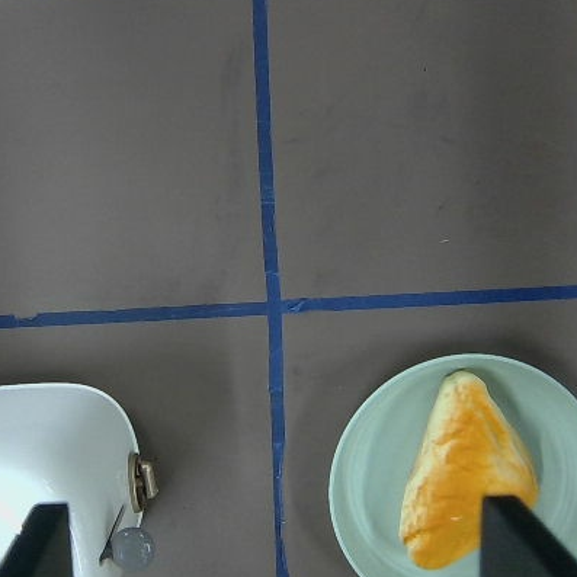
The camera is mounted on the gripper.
is the knob seen at (x=134, y=548) on the gripper's right side
Answer yes or no. no
How far in the gripper's pointing direction does the knob seen at (x=134, y=548) lie beyond the fingertips (cm)? Just the number. 19.7
how much up/down does the arm need to go, in the gripper's frame, to face the knob seen at (x=134, y=548) straight on
In cm, please. Just the number. Count down as positive. 11.3
